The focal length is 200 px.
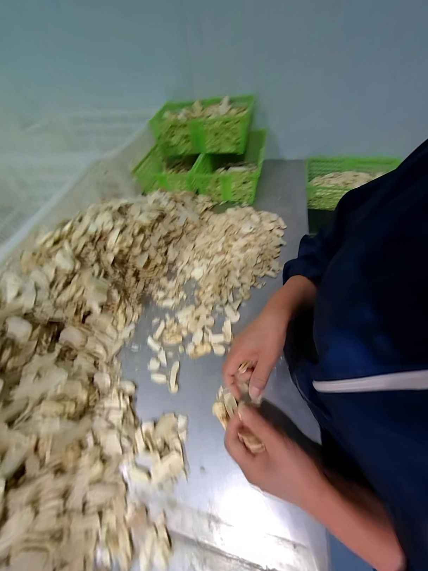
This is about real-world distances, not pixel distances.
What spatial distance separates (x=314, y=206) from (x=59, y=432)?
0.960m

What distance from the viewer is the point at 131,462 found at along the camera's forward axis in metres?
0.329

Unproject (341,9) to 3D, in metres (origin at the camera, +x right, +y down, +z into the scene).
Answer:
(0.420, -0.908, 0.657)

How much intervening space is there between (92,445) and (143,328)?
21.3 centimetres

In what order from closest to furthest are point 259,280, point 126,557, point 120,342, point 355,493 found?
point 355,493, point 126,557, point 120,342, point 259,280

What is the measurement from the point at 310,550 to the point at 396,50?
1.358m

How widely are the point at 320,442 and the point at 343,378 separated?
19.5cm

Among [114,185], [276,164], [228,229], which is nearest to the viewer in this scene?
[228,229]

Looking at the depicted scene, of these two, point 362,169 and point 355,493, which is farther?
point 362,169

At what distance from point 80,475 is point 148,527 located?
0.125 meters

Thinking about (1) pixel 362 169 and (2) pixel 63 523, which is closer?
(2) pixel 63 523

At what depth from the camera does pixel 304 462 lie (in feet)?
0.781

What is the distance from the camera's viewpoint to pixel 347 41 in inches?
27.66

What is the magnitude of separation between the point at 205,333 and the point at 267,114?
0.821 m

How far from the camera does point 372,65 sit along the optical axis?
0.700 metres

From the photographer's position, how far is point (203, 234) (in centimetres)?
60.7

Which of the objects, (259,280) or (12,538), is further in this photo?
(259,280)

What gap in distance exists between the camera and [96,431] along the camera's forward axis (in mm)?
336

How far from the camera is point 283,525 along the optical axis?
282 millimetres

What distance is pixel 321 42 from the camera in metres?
0.642

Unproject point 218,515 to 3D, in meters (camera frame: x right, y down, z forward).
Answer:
(0.007, 0.333, 0.289)

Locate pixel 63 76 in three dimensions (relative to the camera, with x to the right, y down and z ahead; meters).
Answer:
(-0.584, -0.814, 0.776)

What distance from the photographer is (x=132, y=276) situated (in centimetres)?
51.8
